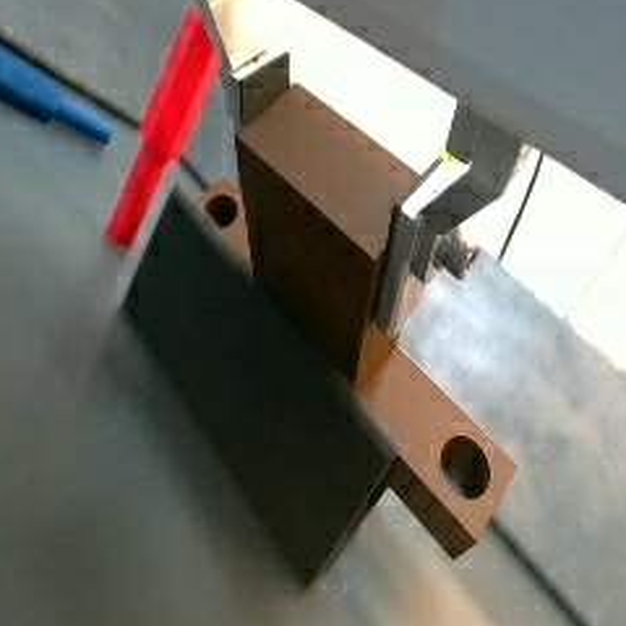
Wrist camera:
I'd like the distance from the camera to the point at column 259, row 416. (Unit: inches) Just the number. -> 5.7
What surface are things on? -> A smooth grey tabletop
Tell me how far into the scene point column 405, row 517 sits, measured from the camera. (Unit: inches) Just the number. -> 8.9
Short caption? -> Gripper holding a brown block with two holes
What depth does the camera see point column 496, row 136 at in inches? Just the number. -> 3.5
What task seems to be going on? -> Gripping and moving a brown part
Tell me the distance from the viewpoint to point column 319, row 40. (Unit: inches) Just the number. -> 26.0
